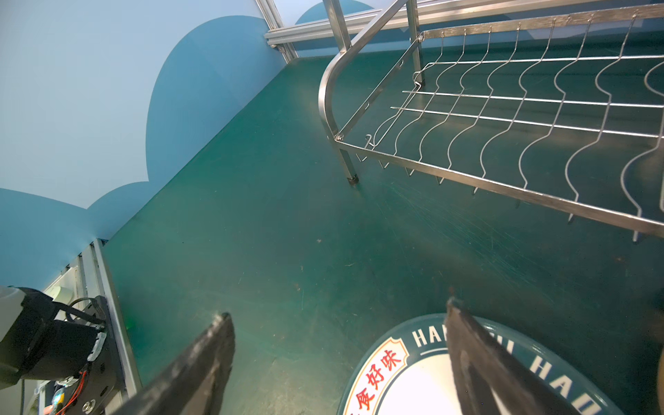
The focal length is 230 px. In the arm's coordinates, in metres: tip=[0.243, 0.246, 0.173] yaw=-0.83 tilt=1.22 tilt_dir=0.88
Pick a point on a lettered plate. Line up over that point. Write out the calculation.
Lettered plate: at (413, 377)
Going straight down, the gripper lands at: (397, 378)
Offset right in the image ≈ 0.013 m
Offset up in the image ≈ 0.001 m
Image right, in the arm's axes = (cos(yaw), sin(yaw)) = (cos(-0.83), sin(-0.83)) = (0.675, -0.738)
Image up, in the arm's axes = (-sin(yaw), cos(yaw)) = (0.738, 0.675)
Move = offset right * image right + offset up * image up = 0.013 * (0.675, -0.738) + 0.001 * (0.738, 0.675) = (0.010, -0.009) m
New position = tip + move = (0.243, 0.246) + (0.010, -0.009) = (0.253, 0.237) m
Length of the move = sqrt(0.010^2 + (-0.009)^2) = 0.013 m
Lined up to begin with (within 0.02 m)? 0.013 < 0.02, so yes
